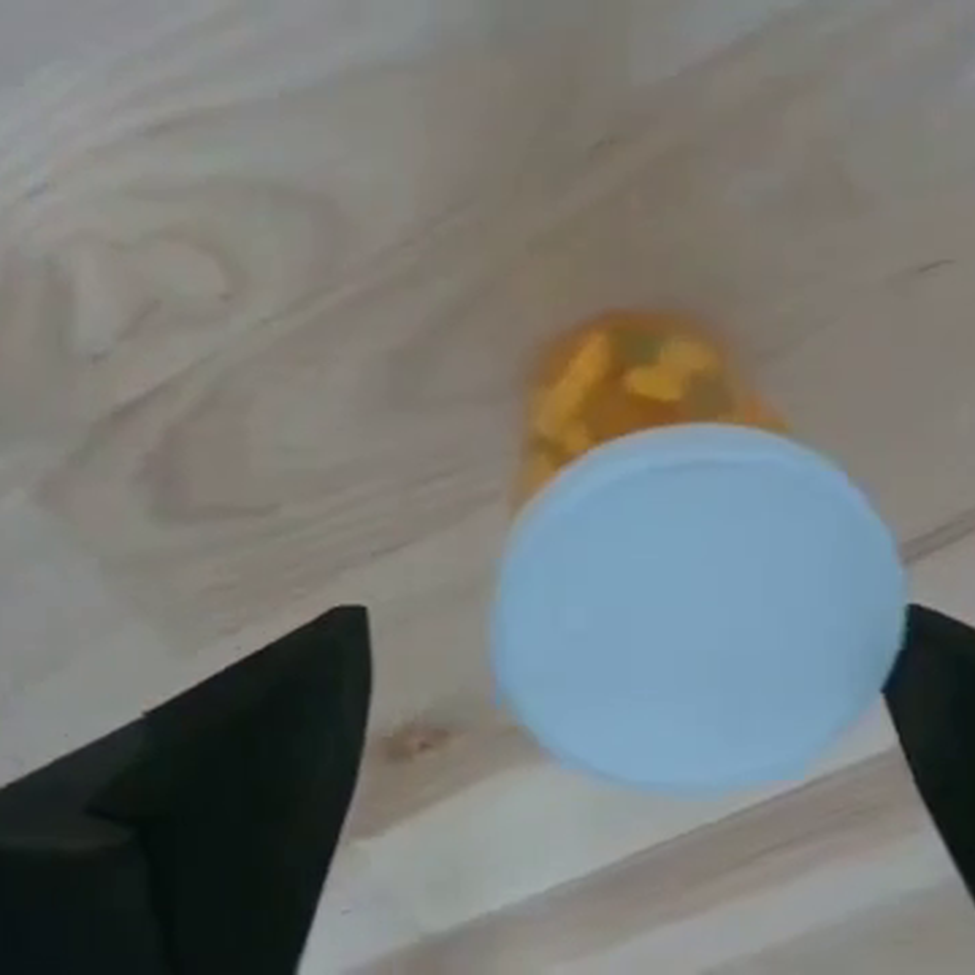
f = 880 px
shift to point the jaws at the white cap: Right 0.6 cm / up 1.1 cm
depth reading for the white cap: 9.4 cm
